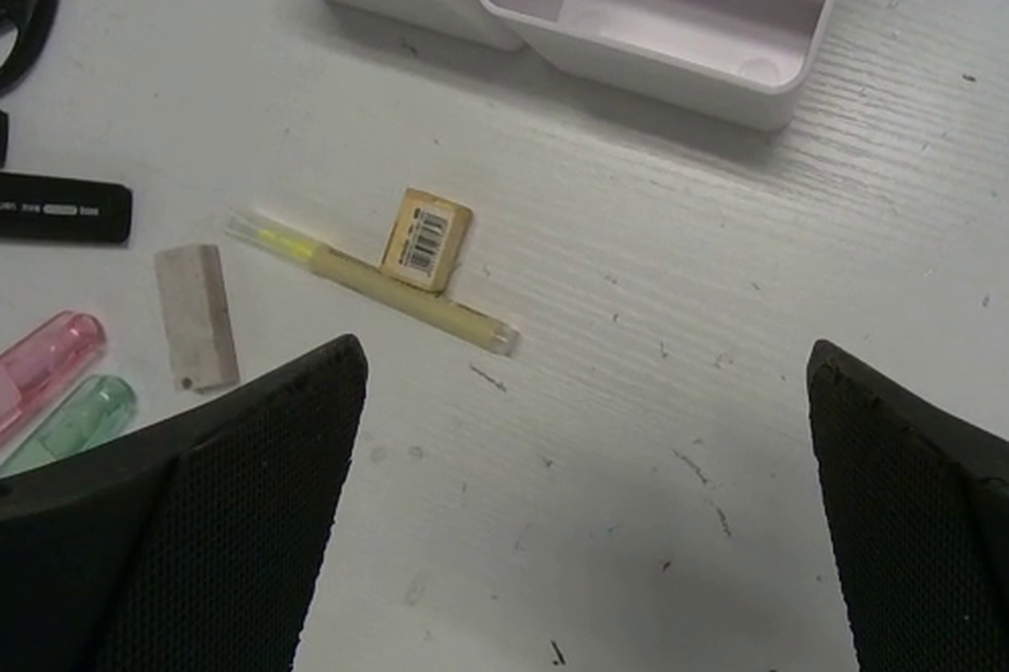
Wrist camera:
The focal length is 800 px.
Tell me the distance from the viewpoint to the grey eraser located at (x=193, y=286). Report lengths in centimeters. Don't use digits.
thirty centimetres
Could a parallel gripper set to 1 centimetre close around the grey eraser located at (x=193, y=286)? Reply YES or NO.
NO
The grey eraser located at (x=193, y=286): how long? Report lengths in centimeters. Don't use digits.
five centimetres
